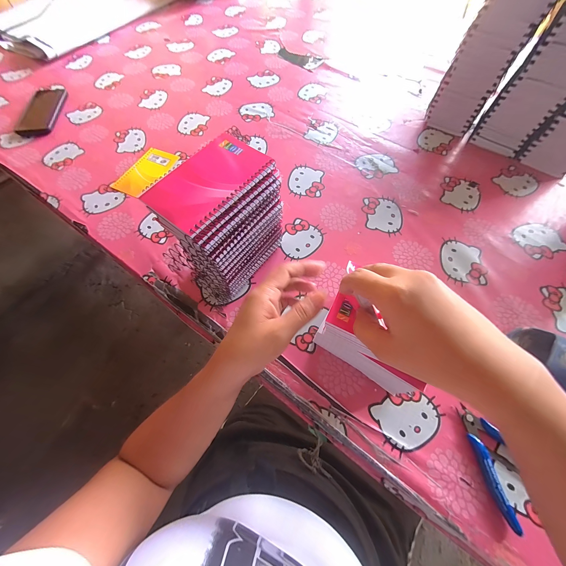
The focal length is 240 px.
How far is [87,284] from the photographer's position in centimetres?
136.1

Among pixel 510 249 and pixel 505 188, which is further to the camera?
pixel 505 188

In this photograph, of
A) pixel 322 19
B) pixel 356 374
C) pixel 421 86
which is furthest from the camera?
pixel 322 19

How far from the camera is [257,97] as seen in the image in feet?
2.039

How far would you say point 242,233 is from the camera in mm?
302

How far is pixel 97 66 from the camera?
27.44 inches

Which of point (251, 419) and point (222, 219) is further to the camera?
point (251, 419)

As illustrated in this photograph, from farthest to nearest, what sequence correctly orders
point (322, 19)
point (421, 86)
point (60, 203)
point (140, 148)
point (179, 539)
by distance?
point (322, 19)
point (421, 86)
point (140, 148)
point (60, 203)
point (179, 539)

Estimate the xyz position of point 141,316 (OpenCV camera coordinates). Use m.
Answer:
(-0.755, 0.177, 1.296)

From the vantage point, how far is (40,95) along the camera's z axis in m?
0.622

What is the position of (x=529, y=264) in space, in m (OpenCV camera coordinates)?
(0.417, -0.032, 0.410)

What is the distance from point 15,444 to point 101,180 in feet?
4.320

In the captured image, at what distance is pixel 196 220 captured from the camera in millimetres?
238

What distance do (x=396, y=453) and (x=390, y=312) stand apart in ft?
0.782

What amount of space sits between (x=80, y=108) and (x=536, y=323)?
104.5cm

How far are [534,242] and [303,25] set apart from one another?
0.924 metres

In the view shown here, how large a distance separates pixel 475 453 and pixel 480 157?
561 mm

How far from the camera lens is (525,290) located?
390 millimetres

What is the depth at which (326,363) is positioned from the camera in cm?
34.4

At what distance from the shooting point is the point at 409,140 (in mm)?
540

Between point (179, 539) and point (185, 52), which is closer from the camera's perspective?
point (179, 539)

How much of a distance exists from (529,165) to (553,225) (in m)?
0.157

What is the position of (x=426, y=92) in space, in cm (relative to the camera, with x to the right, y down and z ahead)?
(36.5, -48.4, 61.8)
